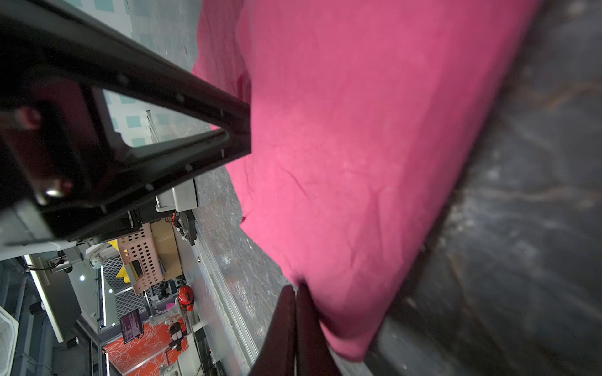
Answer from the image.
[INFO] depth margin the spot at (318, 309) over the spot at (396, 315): 2.0 cm
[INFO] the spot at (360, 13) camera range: 4.4 cm
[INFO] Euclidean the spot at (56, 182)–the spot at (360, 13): 9.6 cm
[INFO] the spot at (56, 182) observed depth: 6.5 cm
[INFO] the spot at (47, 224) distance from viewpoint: 6.6 cm
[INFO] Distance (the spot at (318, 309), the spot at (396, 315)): 3.1 cm
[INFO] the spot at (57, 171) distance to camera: 6.6 cm
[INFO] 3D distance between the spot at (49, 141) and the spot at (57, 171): 0.9 cm
